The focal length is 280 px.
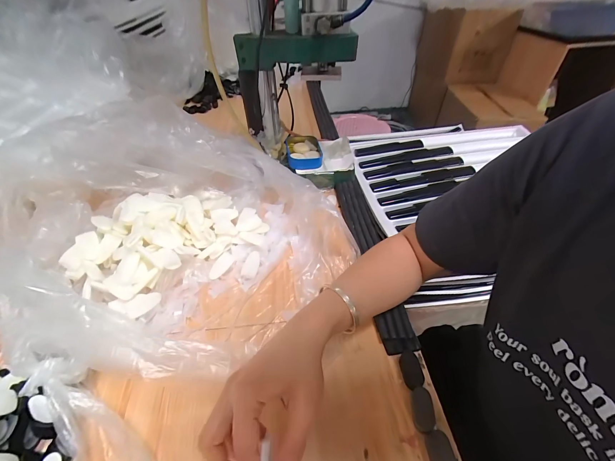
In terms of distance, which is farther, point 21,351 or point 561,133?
point 21,351

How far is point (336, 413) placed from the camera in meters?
0.291

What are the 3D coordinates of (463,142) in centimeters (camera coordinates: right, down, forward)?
(40.8, -23.0, 72.4)

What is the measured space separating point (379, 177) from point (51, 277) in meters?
0.588

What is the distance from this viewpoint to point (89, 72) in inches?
23.59

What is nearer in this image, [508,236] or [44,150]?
[508,236]

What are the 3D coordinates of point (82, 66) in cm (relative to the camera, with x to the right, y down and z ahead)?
(-47.9, -34.9, 58.9)

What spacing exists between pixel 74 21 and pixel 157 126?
34.7 cm

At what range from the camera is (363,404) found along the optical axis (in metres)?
0.297

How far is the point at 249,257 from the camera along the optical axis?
16.69 inches

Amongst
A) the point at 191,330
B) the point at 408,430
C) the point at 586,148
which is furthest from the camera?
the point at 191,330

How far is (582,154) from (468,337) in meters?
0.333

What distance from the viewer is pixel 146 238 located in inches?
15.51

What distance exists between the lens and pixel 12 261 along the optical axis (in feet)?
1.029

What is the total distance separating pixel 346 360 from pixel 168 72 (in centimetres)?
88.9

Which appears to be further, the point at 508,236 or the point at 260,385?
the point at 508,236

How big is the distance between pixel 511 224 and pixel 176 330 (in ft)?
1.286

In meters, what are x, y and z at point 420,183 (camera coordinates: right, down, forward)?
(0.249, -0.102, 0.606)

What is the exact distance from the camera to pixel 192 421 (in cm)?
28.6

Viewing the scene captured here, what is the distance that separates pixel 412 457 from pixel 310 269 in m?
0.234

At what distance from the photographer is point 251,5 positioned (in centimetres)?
36.2

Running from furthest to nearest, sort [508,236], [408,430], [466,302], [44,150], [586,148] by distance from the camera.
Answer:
[466,302]
[44,150]
[408,430]
[508,236]
[586,148]

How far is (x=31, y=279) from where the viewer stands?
31.0 cm
